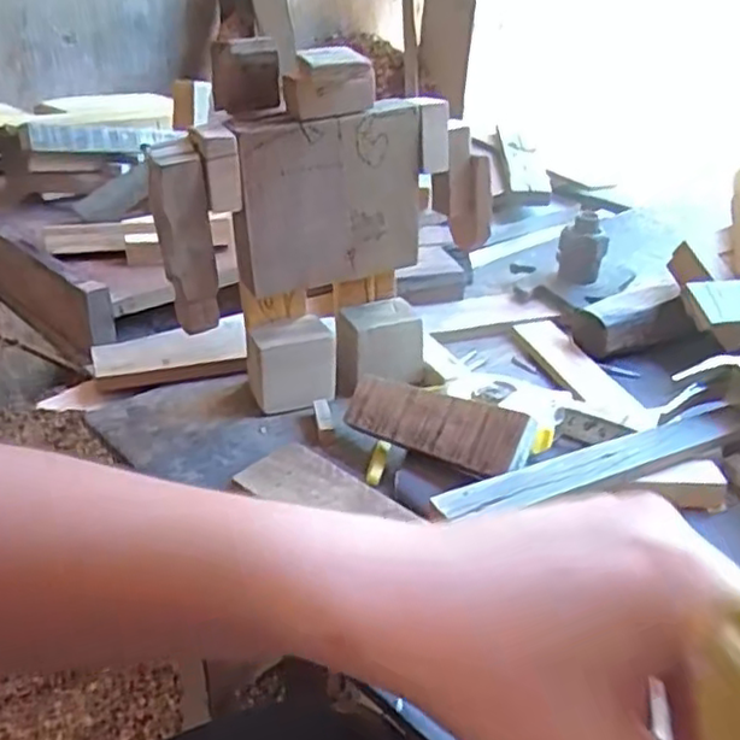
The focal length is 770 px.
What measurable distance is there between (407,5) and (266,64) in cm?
110.3

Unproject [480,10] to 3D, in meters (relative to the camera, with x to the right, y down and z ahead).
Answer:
(0.191, -0.622, 1.326)

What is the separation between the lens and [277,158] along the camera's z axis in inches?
16.38

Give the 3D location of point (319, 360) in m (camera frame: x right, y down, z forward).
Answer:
(-0.031, -0.006, 0.479)

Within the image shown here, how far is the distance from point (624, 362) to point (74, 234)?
0.441 meters

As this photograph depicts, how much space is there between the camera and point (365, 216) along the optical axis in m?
0.460

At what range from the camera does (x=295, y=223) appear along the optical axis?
443mm

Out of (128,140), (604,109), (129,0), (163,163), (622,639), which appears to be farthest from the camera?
(604,109)

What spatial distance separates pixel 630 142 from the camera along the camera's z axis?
69.03 inches

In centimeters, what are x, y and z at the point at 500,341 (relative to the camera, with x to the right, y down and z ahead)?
(10.0, -2.2, 58.8)

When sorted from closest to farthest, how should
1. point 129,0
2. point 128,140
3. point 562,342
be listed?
point 562,342 < point 128,140 < point 129,0

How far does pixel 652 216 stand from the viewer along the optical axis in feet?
2.780

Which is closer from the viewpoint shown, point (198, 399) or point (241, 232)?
point (241, 232)

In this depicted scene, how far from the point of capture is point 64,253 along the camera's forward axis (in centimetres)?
61.3

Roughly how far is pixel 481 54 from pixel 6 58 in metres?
0.787

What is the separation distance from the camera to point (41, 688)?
1.047 meters

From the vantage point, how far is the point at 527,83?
60.33 inches

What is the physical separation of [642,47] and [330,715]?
1609 millimetres

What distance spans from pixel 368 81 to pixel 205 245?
0.421 ft

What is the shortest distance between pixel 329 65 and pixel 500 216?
43.4 cm

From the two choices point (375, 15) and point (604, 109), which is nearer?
point (375, 15)

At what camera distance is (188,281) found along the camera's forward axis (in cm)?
44.8

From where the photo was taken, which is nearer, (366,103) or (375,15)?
(366,103)
